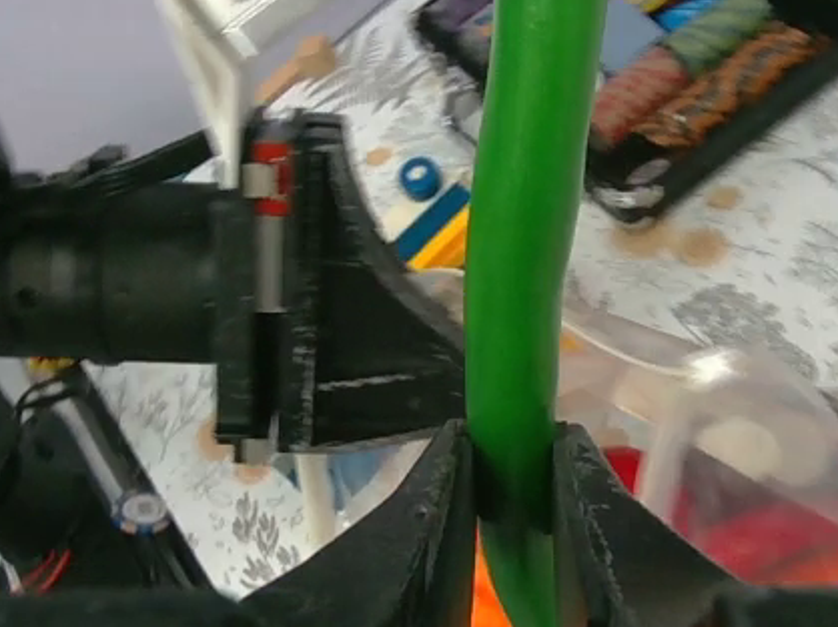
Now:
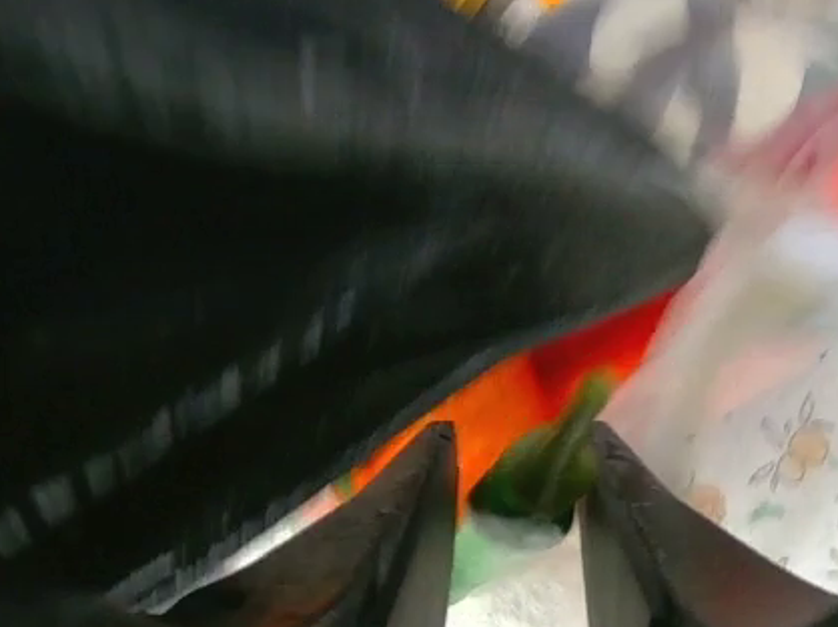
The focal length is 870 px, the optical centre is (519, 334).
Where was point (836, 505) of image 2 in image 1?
hidden
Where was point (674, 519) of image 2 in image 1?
on the gripper
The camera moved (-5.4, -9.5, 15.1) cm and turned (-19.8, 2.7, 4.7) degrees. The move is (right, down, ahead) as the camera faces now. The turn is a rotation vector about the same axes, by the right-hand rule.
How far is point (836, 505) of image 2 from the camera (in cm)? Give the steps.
In image 1: hidden, so can't triangulate
Depth by eye ≈ 29.3 cm
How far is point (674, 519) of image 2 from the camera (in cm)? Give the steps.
In image 1: it moves with the camera, so can't triangulate
Depth by eye ≈ 9.8 cm
